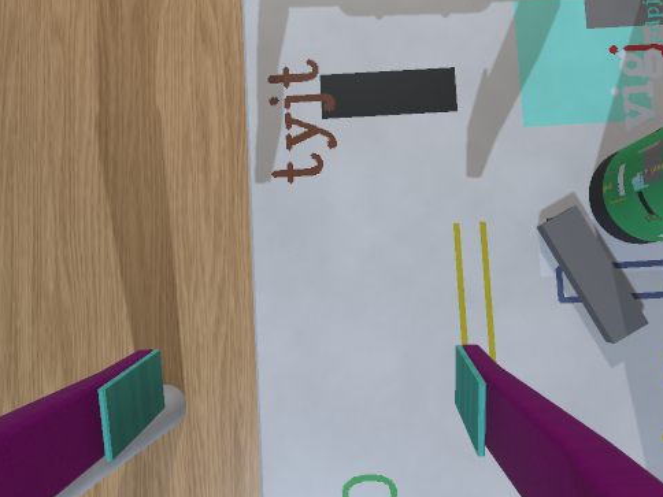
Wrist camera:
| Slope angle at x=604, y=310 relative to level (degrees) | 1 |
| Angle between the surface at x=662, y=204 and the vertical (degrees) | 0 |
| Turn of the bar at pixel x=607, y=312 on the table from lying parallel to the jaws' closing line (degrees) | 61 |
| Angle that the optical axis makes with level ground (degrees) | 83 |
